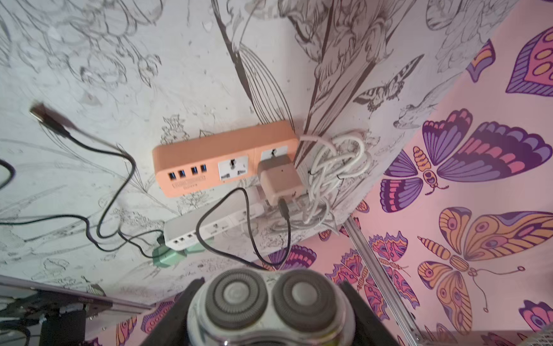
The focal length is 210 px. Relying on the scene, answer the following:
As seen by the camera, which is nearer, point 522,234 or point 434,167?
point 522,234

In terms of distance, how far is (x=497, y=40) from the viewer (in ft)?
1.060

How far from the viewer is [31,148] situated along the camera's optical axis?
6.66 inches

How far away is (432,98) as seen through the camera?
37.0 centimetres

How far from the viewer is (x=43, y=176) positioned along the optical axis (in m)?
0.192

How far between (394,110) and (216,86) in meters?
0.293

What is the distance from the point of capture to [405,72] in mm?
288

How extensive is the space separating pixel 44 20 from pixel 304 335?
0.654 ft

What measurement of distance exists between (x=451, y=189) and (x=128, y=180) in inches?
22.51

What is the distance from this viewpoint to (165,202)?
0.293 m

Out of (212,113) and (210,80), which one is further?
(212,113)

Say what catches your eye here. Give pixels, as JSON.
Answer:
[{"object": "loose black cable", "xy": [47, 120]}]

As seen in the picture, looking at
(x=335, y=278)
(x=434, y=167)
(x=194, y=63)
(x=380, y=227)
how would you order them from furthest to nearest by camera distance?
1. (x=335, y=278)
2. (x=380, y=227)
3. (x=434, y=167)
4. (x=194, y=63)

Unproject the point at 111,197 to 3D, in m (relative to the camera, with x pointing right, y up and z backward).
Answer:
(-0.193, -0.026, -0.245)

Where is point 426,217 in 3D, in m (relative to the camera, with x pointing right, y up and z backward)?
(0.363, -0.101, -0.528)

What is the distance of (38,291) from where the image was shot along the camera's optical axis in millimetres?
330

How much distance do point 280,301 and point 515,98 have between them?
1.516ft

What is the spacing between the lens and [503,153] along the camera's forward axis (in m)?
0.358
